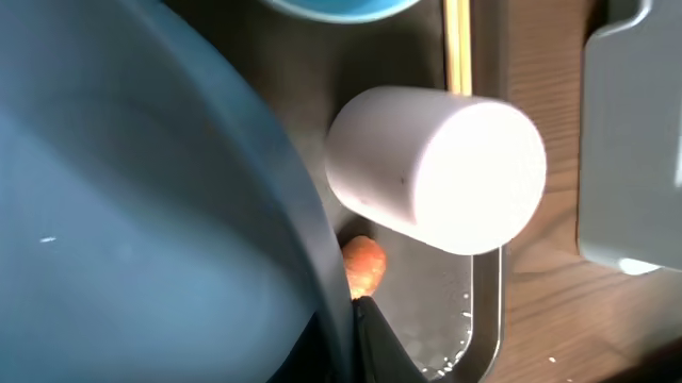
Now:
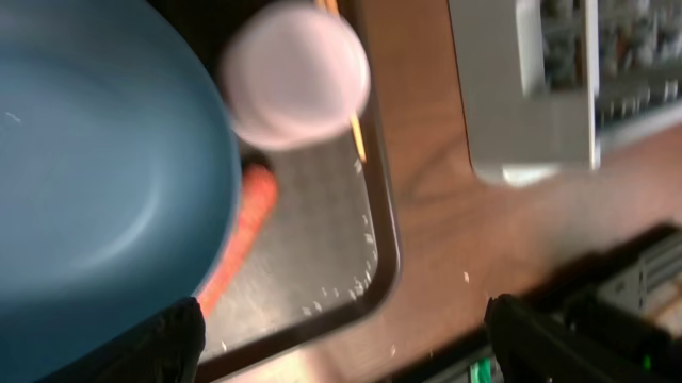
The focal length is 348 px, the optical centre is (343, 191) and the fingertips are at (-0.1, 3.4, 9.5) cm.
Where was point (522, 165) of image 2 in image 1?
[644, 262]
